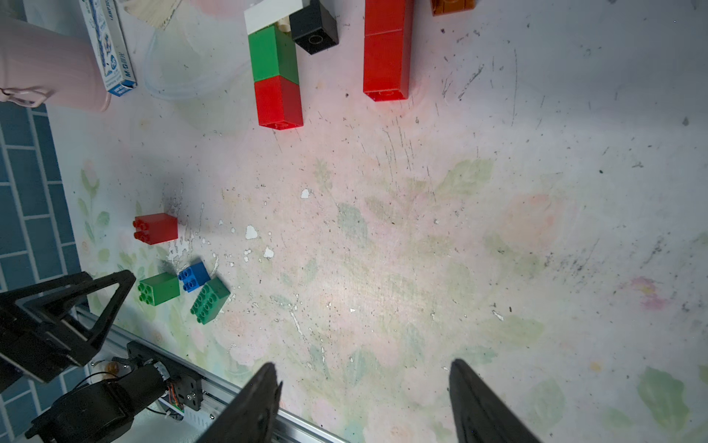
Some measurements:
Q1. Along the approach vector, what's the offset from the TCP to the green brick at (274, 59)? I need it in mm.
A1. 214

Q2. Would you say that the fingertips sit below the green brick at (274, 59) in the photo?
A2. yes

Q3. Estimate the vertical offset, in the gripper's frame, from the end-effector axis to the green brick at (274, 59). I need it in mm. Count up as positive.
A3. 117

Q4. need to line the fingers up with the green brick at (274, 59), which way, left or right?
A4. left

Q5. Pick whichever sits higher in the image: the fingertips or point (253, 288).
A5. point (253, 288)

